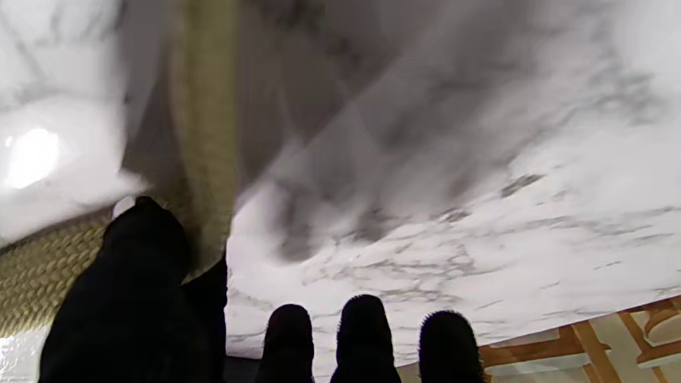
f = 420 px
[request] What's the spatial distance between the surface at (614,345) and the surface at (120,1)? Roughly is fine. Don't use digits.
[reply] sixty centimetres
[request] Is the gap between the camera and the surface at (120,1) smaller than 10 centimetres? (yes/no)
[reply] yes
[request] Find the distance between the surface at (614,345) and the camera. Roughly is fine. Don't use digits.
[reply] fifty-two centimetres
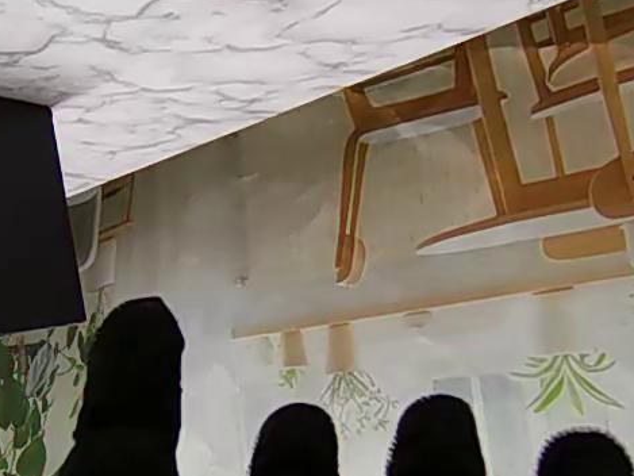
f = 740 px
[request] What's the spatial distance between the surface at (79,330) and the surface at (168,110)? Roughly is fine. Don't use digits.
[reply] fifty-three centimetres
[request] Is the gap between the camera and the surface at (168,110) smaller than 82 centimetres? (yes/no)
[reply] yes
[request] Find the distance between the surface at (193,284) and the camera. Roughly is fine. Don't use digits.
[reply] eighty-five centimetres
